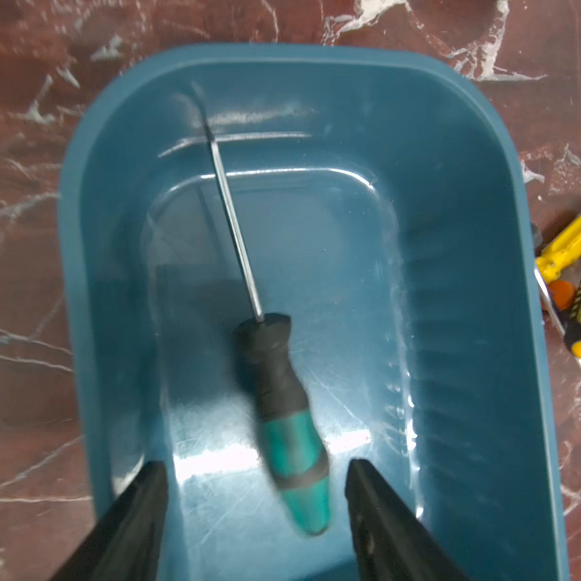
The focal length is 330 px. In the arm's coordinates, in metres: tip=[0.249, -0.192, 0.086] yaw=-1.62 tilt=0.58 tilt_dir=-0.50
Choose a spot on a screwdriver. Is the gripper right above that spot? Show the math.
Screwdriver: at (273, 372)
Spot straight below the gripper: (219, 407)
Gap right in the image ~ 0.019 m
Gap up in the image ~ 0.019 m
Image right, in the arm's axes = (cos(yaw), sin(yaw)) = (cos(-1.62), sin(-1.62)) = (-0.049, -0.999)
Image up, in the arm's axes = (-sin(yaw), cos(yaw)) = (0.999, -0.049)
Move = gap right * image right + gap up * image up = 0.019 * (-0.049, -0.999) + 0.019 * (0.999, -0.049) = (0.018, -0.020) m
Target = tip + move = (0.249, -0.192) + (0.018, -0.020) = (0.267, -0.212) m
Distance to move = sqrt(0.018**2 + (-0.020)**2) = 0.027 m
Lined up (within 0.02 m)? 0.027 >= 0.02, so no
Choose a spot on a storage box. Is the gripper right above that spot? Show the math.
Storage box: at (470, 302)
Spot straight below the gripper: (219, 407)
Gap right in the image ~ 0.109 m
Gap up in the image ~ 0.047 m
Image right, in the arm's axes = (cos(yaw), sin(yaw)) = (cos(-1.62), sin(-1.62)) = (-0.049, -0.999)
Image up, in the arm's axes = (-sin(yaw), cos(yaw)) = (0.999, -0.049)
Move = gap right * image right + gap up * image up = 0.109 * (-0.049, -0.999) + 0.047 * (0.999, -0.049) = (0.042, -0.111) m
Target = tip + move = (0.249, -0.192) + (0.042, -0.111) = (0.291, -0.303) m
Distance to move = sqrt(0.042**2 + (-0.111)**2) = 0.119 m
Lined up (within 0.02 m)? 0.119 >= 0.02, so no
